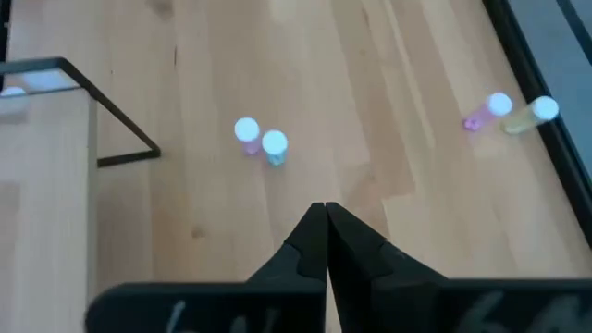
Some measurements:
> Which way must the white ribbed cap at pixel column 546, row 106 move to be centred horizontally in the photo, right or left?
Left
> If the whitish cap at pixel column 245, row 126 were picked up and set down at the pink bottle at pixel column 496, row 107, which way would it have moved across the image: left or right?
Right
